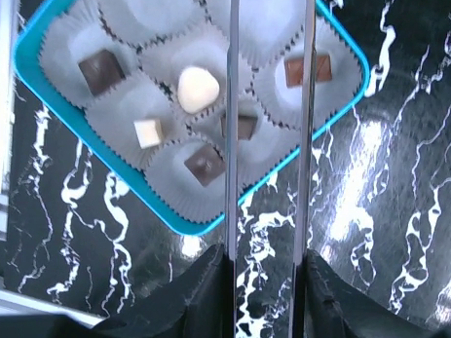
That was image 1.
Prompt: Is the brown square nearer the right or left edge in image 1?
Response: right

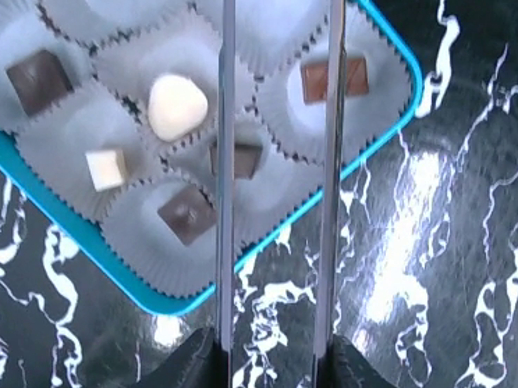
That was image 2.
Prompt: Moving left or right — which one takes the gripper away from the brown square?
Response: left

